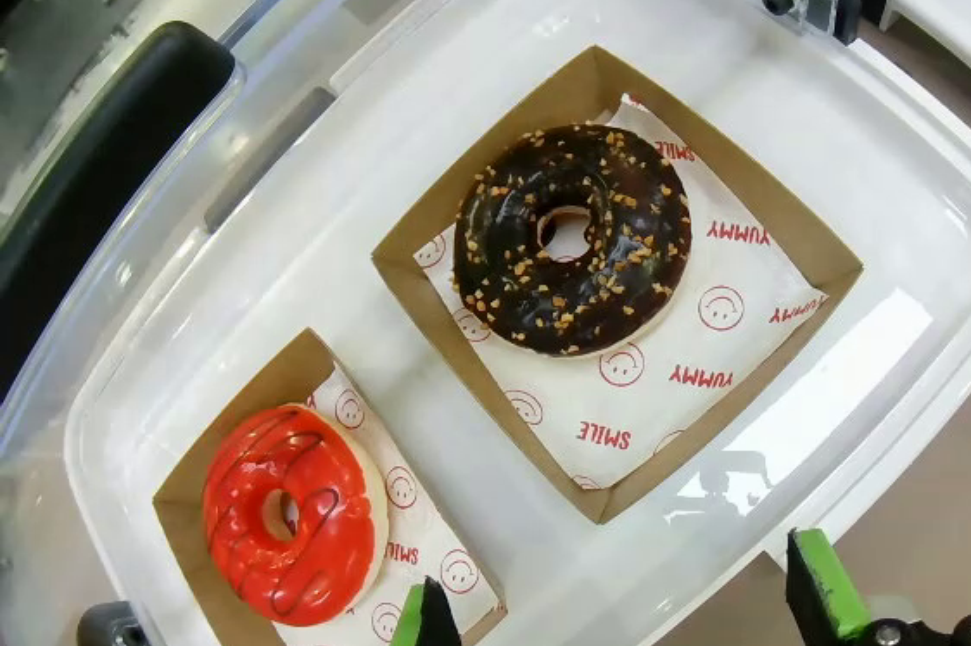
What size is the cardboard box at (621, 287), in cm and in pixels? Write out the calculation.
Real span ≈ 15.0 cm
Edge pixels: (477, 143), (742, 408)
Span in pixels = √((742 − 477)² + (408 − 143)²) = 375 px
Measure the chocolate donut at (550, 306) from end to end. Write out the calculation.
Real span ≈ 9.2 cm
Edge pixels: (455, 240), (690, 240)
Span in pixels = 690 − 455 = 235 px
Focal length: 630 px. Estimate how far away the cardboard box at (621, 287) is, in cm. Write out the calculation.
Depth = focal length × real span / span in pixels = 630 × 15.0 / 375 = 25.2 cm
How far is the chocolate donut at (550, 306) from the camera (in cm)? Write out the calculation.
Depth = focal length × real span / span in pixels = 630 × 9.2 / 235 = 24.7 cm
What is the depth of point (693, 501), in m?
0.233
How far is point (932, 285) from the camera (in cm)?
22.1
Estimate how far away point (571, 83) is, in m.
0.243
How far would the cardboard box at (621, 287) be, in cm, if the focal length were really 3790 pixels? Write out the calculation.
Depth = focal length × real span / span in pixels = 3790 × 15.0 / 375 = 151.6 cm
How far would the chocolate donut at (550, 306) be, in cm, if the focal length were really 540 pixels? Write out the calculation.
Depth = focal length × real span / span in pixels = 540 × 9.2 / 235 = 21.1 cm
